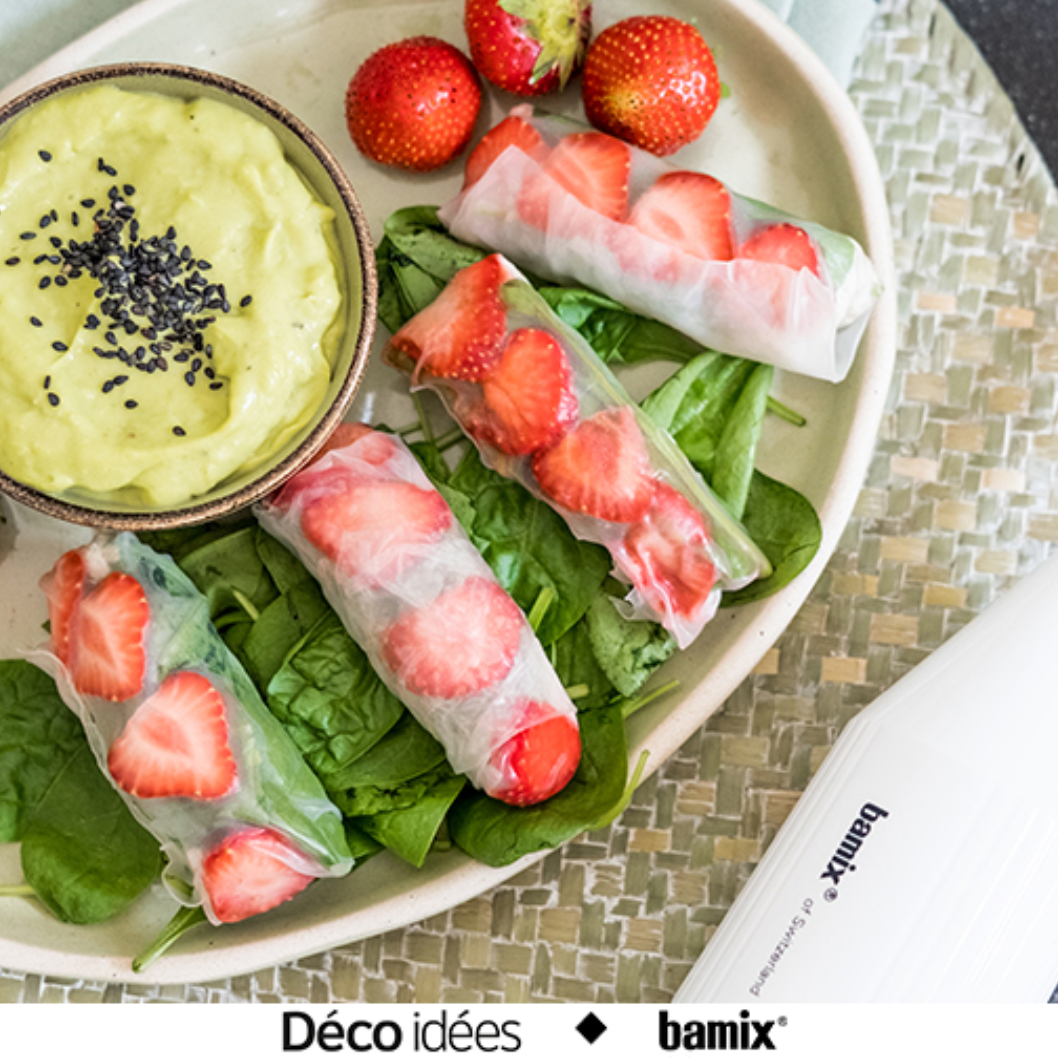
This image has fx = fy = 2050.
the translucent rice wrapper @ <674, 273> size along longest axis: 0.10 m
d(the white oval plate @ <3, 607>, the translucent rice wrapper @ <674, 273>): 0.18 m
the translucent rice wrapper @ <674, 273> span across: 0.04 m
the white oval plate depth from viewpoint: 0.49 m
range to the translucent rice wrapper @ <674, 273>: 0.48 m
